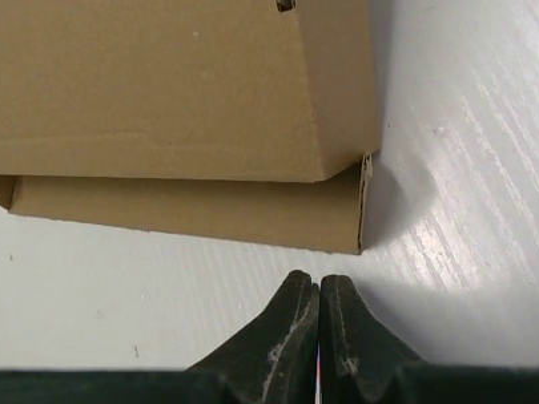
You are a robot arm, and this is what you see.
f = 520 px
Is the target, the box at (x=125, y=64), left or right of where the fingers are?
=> left
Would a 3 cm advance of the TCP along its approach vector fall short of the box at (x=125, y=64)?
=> yes
